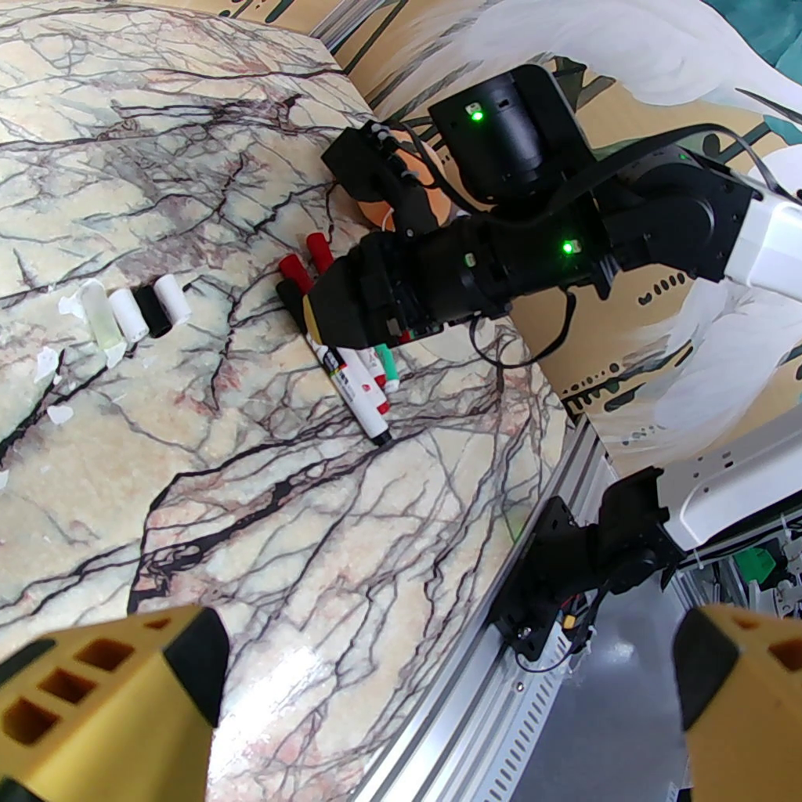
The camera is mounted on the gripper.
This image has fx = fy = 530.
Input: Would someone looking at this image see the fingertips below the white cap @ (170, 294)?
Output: yes
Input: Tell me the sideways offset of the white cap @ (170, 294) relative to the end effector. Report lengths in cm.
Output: left: 16.1 cm
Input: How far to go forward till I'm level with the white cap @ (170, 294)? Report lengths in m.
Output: 0.226 m
